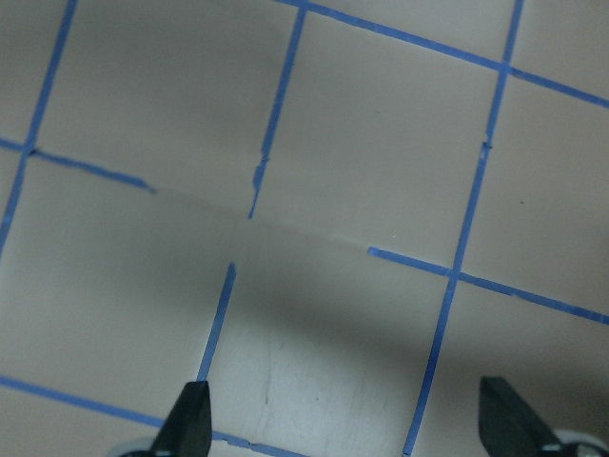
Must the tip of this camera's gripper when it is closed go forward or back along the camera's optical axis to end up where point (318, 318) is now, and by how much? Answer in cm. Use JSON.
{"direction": "forward", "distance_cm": 32.3}

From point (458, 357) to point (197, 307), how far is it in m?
0.295

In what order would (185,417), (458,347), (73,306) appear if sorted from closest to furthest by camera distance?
(185,417) < (73,306) < (458,347)

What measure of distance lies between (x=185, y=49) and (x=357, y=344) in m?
0.376

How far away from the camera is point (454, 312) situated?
498mm

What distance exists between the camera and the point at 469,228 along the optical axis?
503mm

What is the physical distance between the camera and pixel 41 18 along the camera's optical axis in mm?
472

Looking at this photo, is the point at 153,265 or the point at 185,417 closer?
the point at 185,417

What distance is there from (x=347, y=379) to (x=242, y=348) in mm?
121

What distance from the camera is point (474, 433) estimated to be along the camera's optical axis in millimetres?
494

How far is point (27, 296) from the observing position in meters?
0.459

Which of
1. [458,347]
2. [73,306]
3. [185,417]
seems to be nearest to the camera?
[185,417]

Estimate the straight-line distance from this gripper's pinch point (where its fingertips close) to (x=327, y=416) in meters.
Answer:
0.353

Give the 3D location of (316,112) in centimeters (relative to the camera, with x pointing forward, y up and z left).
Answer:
(49.4, 12.9, -0.9)

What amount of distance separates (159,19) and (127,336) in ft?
1.133

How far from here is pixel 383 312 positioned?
490mm

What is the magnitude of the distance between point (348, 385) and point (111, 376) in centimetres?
25.3

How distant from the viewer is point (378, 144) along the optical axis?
19.61 inches

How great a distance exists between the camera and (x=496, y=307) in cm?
50.2

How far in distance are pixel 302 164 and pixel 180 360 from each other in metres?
0.249

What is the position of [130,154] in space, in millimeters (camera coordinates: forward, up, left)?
(474, 79, 192)

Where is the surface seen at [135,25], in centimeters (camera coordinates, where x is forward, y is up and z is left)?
(48.0, 22.1, 18.9)

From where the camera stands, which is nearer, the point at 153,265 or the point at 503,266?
the point at 153,265

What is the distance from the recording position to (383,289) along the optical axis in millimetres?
491

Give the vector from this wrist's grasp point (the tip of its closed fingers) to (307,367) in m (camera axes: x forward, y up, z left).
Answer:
(0.320, -0.095, 0.013)

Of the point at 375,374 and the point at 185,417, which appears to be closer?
the point at 185,417

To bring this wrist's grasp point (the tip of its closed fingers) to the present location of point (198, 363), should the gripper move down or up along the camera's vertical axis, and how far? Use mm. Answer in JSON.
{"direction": "down", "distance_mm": 87}
